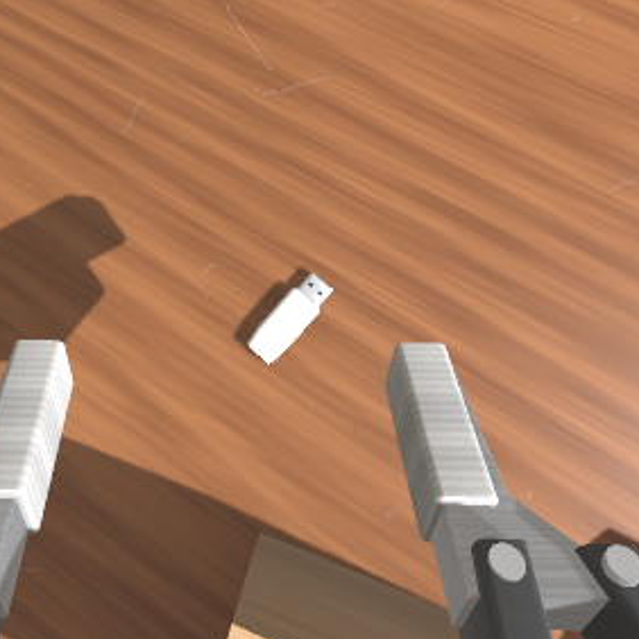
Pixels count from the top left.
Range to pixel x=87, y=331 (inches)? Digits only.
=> 7.8
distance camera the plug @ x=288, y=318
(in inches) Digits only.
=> 7.5
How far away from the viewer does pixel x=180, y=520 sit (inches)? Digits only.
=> 7.8
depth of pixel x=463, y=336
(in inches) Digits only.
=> 7.7
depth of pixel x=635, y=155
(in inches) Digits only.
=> 7.7
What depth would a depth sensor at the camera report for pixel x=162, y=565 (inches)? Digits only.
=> 7.8
